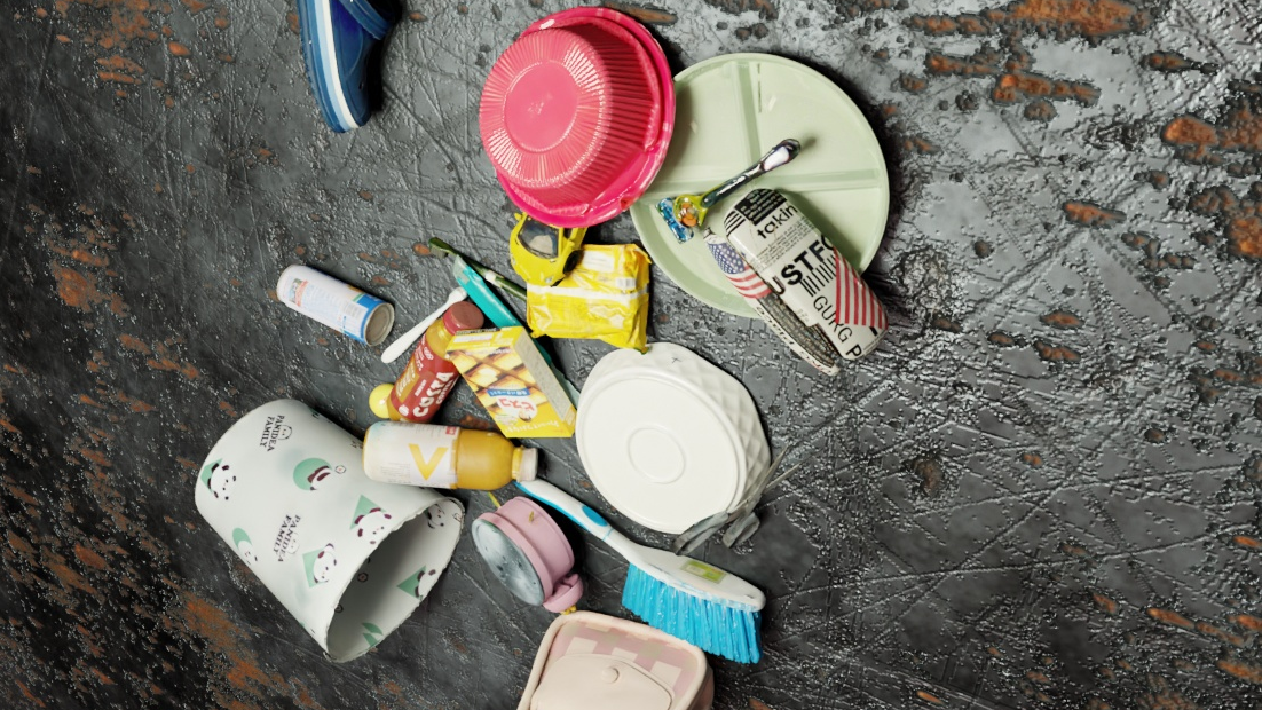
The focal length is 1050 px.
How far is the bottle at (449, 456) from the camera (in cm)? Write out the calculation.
Edges: (362, 450), (536, 465)
Real span across the view ≈ 19.2 cm
Apparent span = √((536 - 362)² + (465 - 450)²) = 175 px
Distance = focal length · real span / apparent span = 1050 · 19.2 / 175 = 115.2 cm
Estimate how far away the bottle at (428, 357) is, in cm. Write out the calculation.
Edges: (471, 302), (404, 420)
Real span across the view ≈ 15.0 cm
Apparent span = √((471 - 404)² + (420 - 302)²) = 136 px
Distance = focal length · real span / apparent span = 1050 · 15.0 / 136 = 115.8 cm
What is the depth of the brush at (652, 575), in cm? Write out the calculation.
Edges: (516, 484), (763, 607)
Real span across the view ≈ 29.4 cm
Apparent span = √((763 - 516)² + (607 - 484)²) = 276 px
Distance = focal length · real span / apparent span = 1050 · 29.4 / 276 = 111.8 cm
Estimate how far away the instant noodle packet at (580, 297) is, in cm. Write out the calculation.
Edges: (526, 299), (649, 299)
Real span across the view ≈ 11.8 cm
Apparent span = 649 - 526 = 123 px
Distance = focal length · real span / apparent span = 1050 · 11.8 / 123 = 100.7 cm
